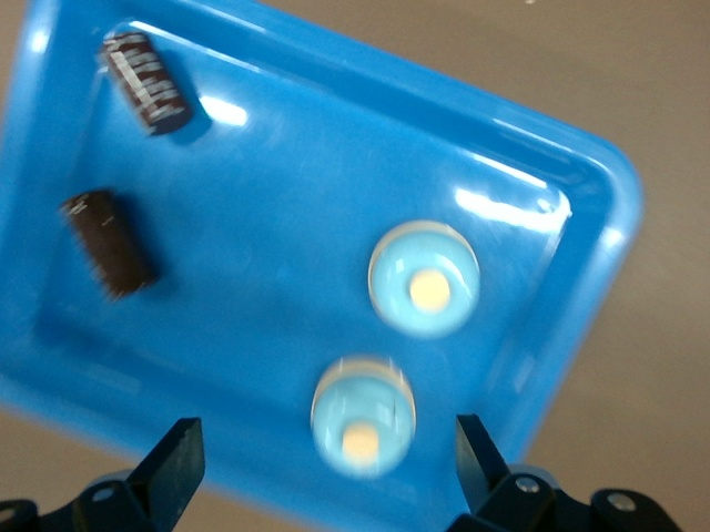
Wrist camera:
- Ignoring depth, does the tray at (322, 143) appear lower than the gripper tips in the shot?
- No.
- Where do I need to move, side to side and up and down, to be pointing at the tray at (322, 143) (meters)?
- That's 0.009 m left and 0.122 m up.
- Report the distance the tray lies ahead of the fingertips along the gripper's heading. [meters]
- Still 0.103 m.
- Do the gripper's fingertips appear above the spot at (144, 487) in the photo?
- Yes.
